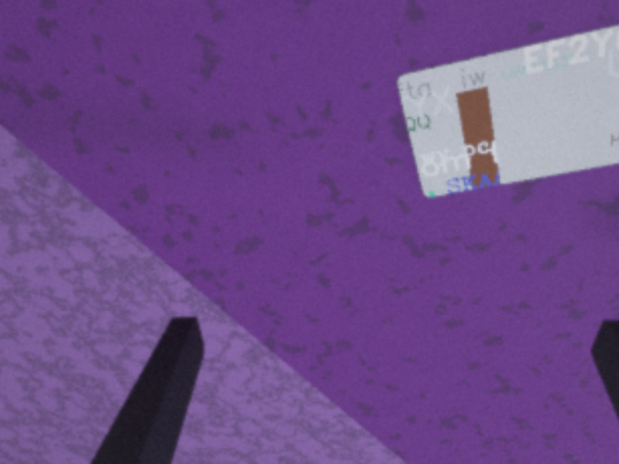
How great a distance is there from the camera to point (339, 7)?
6.15 inches

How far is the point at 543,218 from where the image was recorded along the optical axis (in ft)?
0.645

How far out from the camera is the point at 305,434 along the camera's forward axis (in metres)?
1.975

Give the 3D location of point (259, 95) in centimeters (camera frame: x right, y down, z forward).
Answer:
(-1.8, -5.1, 18.1)

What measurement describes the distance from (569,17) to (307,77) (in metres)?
0.091

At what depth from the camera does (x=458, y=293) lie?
0.755ft

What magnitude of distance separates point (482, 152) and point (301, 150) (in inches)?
2.80

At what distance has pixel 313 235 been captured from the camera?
0.722 ft

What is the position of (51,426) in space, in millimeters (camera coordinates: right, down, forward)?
(-1011, 762, 2159)

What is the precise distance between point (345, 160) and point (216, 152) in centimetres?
5.2

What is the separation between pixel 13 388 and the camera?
6.600 feet

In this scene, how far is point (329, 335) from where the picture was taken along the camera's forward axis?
0.262 m

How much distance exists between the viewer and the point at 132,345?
1.756 meters

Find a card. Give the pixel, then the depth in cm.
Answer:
(531, 109), 16.7 cm
